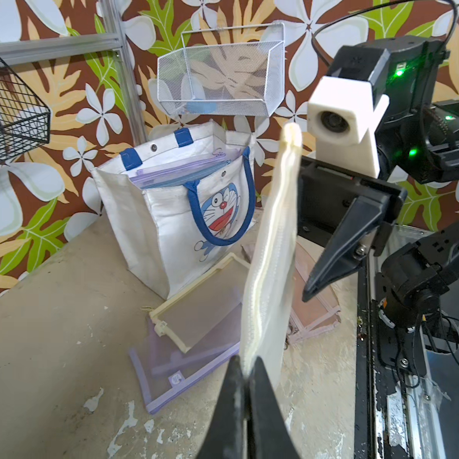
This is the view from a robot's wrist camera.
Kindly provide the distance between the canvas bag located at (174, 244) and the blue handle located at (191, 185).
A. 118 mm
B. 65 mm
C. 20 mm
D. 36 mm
A
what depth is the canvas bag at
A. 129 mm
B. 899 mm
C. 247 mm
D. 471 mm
D
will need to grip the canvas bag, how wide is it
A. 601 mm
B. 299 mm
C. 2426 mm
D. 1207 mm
B
